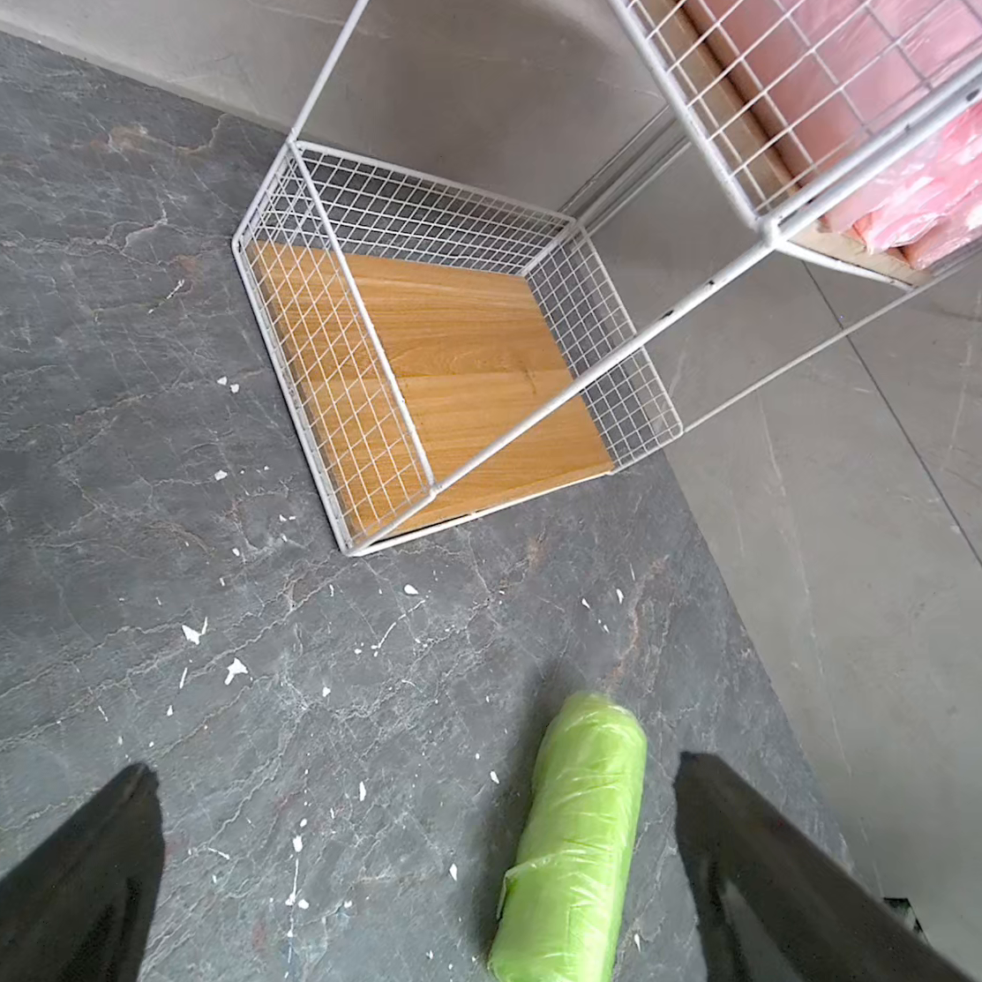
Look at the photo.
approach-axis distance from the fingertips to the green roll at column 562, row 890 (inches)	3.9
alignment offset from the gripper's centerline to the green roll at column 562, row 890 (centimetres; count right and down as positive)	(6.4, 19.8)
